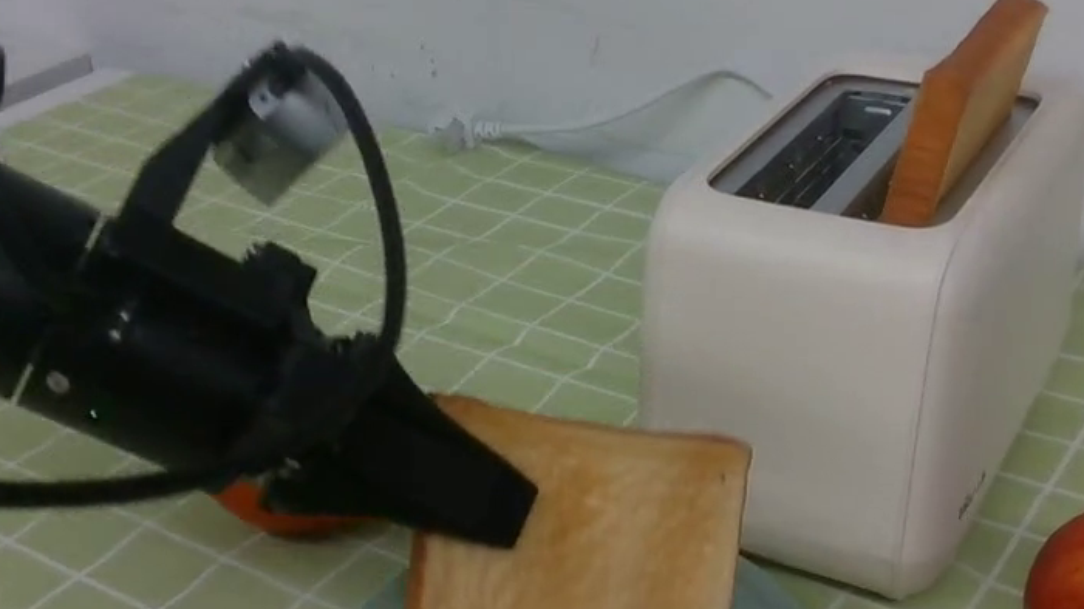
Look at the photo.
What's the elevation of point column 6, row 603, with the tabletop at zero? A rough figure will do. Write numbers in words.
zero inches

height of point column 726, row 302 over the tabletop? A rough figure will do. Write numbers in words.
five inches

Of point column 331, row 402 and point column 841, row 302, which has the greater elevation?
point column 331, row 402

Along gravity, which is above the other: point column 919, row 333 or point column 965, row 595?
point column 919, row 333

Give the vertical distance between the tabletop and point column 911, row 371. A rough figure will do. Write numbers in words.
five inches

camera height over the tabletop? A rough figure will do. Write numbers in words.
fifteen inches

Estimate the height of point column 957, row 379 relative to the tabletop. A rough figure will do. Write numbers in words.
five inches

